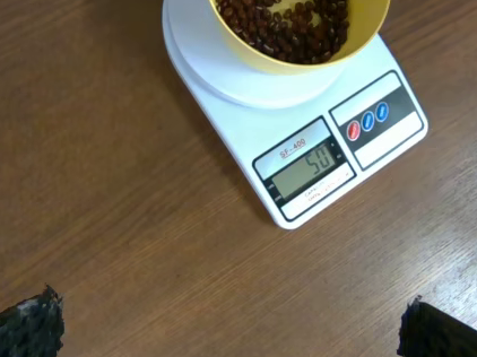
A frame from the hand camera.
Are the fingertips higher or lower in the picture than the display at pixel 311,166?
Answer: Lower.
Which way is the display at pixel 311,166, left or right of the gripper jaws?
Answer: right
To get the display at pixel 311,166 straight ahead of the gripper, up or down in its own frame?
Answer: down
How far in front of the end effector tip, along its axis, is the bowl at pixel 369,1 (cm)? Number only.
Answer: 20
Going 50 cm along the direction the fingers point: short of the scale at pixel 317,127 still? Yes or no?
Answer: No.
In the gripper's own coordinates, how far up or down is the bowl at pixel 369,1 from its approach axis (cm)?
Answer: up by 8
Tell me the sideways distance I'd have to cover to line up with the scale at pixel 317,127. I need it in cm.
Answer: right by 6
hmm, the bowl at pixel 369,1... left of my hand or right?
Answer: right
